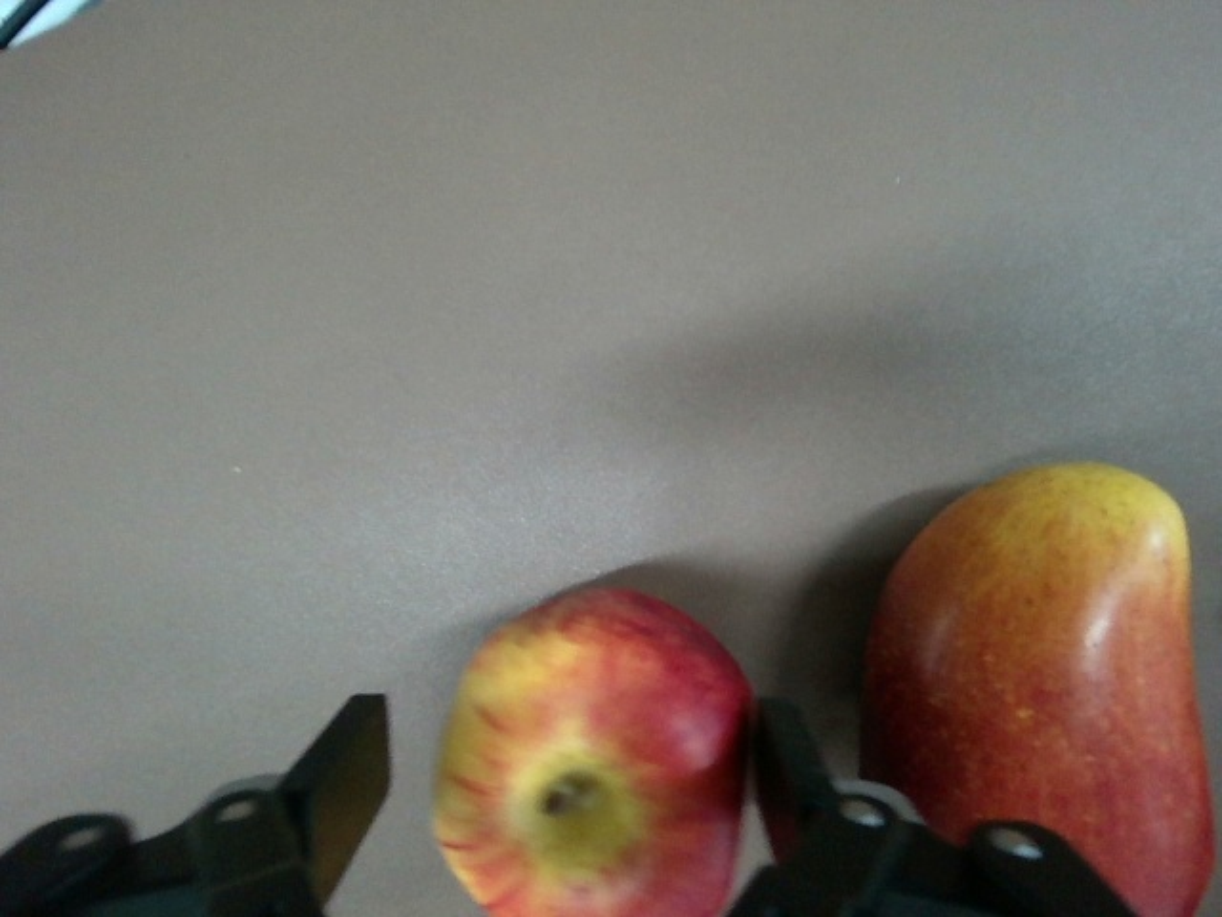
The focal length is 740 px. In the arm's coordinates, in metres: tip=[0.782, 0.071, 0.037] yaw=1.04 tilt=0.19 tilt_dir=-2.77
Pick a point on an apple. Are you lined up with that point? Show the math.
Apple: at (592, 782)
Where the gripper would land: (570, 746)
Error right in the picture ~ 0.009 m
Error up in the picture ~ 0.002 m
Picture right, in the arm's axes = (cos(yaw), sin(yaw)) = (cos(1.04), sin(1.04)) = (0.506, 0.862)
Picture up, in the arm's axes = (-sin(yaw), cos(yaw)) = (-0.862, 0.506)
Move = error right * picture right + error up * picture up = 0.009 * (0.506, 0.862) + 0.002 * (-0.862, 0.506) = (0.003, 0.009) m
New position = tip + move = (0.782, 0.071) + (0.003, 0.009) = (0.785, 0.080) m
Length of the move = sqrt(0.003**2 + 0.009**2) = 0.009 m
Lined up (within 0.02 m)? 0.009 < 0.02, so yes
